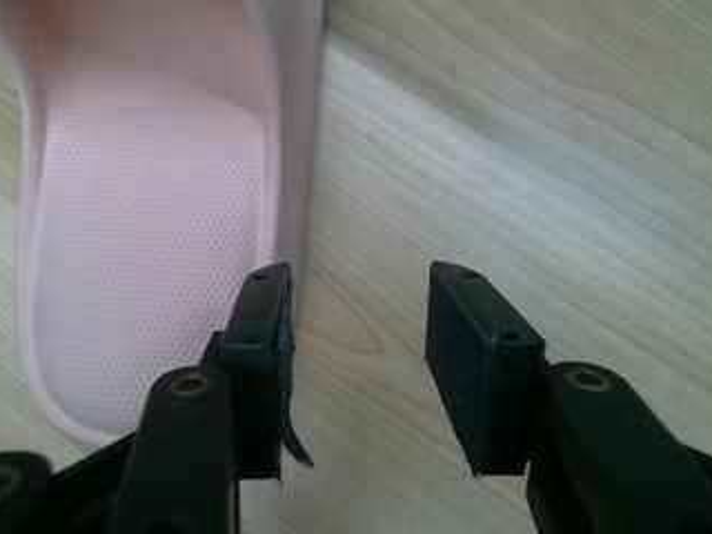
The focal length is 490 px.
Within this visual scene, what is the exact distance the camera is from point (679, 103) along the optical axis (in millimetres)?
186

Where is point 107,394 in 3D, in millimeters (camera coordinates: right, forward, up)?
(-73, 137, -38)

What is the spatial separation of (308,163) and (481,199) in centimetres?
6.4

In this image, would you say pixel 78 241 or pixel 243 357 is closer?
pixel 243 357

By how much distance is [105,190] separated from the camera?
144 mm

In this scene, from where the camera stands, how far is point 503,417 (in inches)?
3.05

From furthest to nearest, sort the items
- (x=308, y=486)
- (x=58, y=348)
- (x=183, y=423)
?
(x=308, y=486), (x=58, y=348), (x=183, y=423)

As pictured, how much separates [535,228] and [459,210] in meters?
0.028

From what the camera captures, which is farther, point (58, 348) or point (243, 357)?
point (58, 348)

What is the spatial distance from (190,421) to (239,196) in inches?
3.78

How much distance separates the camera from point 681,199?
182 mm

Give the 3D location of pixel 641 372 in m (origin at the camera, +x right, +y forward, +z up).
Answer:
(0.099, 0.175, -0.037)

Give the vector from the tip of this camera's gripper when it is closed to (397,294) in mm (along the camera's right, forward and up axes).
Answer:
(14, 61, -3)

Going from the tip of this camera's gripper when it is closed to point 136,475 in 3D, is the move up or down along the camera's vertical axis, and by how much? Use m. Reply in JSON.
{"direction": "down", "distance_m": 0.017}

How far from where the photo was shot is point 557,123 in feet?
0.601

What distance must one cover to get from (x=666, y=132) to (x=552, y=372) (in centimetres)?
15.4

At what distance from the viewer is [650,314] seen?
6.97 inches

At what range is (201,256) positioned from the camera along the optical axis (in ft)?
0.470

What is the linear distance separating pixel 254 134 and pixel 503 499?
0.483 feet

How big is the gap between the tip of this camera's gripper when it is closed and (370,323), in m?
0.061

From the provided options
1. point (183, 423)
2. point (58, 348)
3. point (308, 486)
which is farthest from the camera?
point (308, 486)

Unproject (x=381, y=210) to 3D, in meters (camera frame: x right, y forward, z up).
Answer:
(0.009, 0.176, 0.021)

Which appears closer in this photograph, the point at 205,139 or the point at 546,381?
the point at 546,381

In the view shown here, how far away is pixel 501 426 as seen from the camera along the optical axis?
0.255ft

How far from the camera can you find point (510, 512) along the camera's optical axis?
167 millimetres

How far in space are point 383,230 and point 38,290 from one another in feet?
0.375

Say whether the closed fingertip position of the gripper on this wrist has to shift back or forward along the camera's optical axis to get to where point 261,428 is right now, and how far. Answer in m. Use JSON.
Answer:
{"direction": "back", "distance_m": 0.037}
